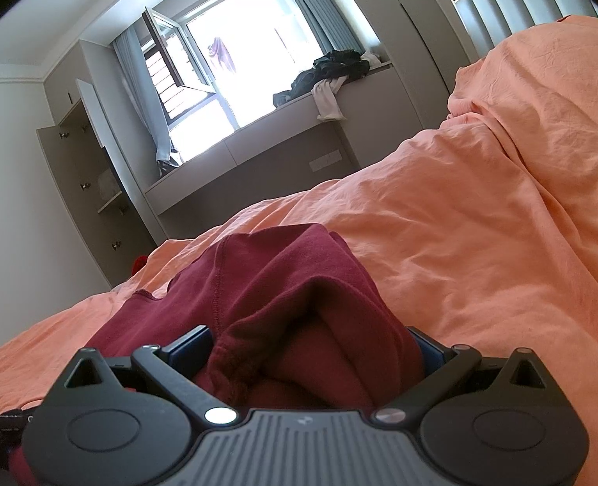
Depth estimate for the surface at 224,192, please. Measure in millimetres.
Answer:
2228
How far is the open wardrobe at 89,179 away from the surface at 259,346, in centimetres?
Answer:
254
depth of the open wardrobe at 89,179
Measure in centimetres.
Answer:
189
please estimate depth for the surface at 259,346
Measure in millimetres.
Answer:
108
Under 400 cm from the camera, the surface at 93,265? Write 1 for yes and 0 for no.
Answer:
1
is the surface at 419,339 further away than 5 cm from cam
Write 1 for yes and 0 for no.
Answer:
1
